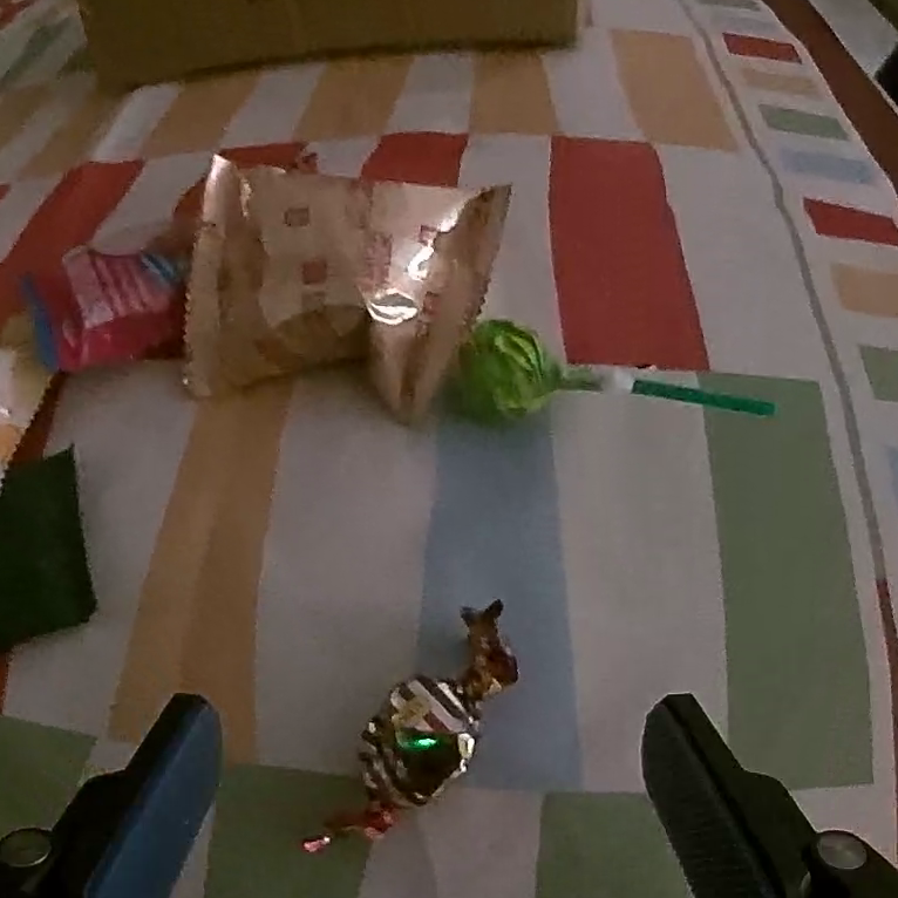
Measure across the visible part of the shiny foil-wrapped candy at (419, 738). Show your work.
Actual span: about 2.0 cm
Opposite edges: (381, 710), (464, 771)
Apparent span = sqrt((464 - 381)^2 + (771 - 710)^2) = 103 px
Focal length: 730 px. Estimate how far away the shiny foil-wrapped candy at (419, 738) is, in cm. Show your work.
Depth = focal length * actual span / apparent span = 730 * 2.0 / 103 = 14.2 cm
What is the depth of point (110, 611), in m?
0.167
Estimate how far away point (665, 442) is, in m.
0.179
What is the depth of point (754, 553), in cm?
16.3
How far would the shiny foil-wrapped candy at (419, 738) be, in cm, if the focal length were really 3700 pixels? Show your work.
Depth = focal length * actual span / apparent span = 3700 * 2.0 / 103 = 71.8 cm
